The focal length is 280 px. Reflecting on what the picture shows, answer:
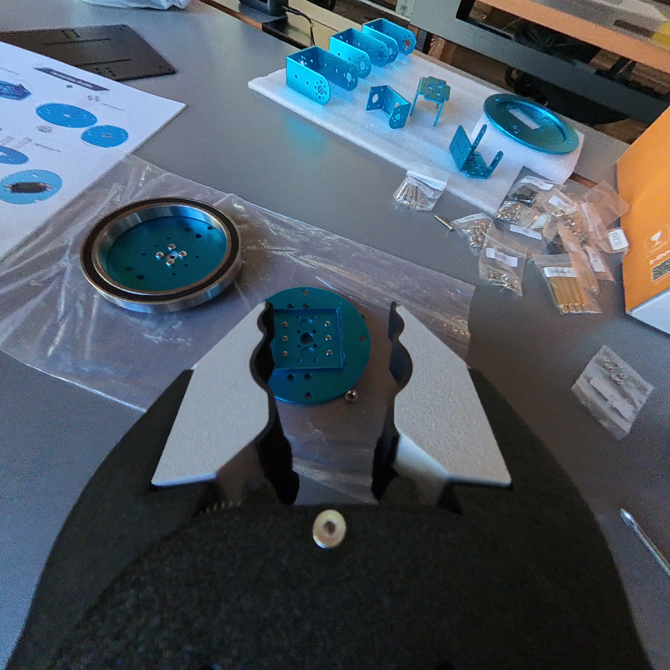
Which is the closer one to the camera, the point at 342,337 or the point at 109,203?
the point at 342,337

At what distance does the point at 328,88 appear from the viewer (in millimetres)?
307

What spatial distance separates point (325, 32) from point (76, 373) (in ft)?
1.94

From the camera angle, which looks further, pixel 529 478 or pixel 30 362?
pixel 30 362

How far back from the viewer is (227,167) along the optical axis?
0.25 meters

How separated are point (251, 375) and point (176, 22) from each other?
55.9cm

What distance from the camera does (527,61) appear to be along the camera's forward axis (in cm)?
83.9

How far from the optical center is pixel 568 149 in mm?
319

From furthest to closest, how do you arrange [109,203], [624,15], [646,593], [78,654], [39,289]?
[624,15]
[109,203]
[39,289]
[646,593]
[78,654]

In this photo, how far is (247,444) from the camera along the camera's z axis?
0.07 m

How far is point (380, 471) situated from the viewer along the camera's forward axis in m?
0.15

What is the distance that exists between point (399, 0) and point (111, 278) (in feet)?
14.74

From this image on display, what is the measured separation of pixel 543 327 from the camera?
0.22 meters

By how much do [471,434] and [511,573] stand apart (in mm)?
30

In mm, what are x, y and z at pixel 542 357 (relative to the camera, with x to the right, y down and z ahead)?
(150, 16, 202)

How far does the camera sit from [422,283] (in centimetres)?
22.0

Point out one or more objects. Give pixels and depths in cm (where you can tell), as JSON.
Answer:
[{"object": "small nut", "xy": [349, 395], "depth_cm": 16.8}, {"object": "clear plastic sheet", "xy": [109, 344]}, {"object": "black plate", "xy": [90, 50], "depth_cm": 31.2}, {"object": "square bracket", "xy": [311, 344], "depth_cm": 17.5}]

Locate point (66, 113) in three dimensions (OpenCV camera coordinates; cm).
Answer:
(-24.4, -20.0, 25.5)
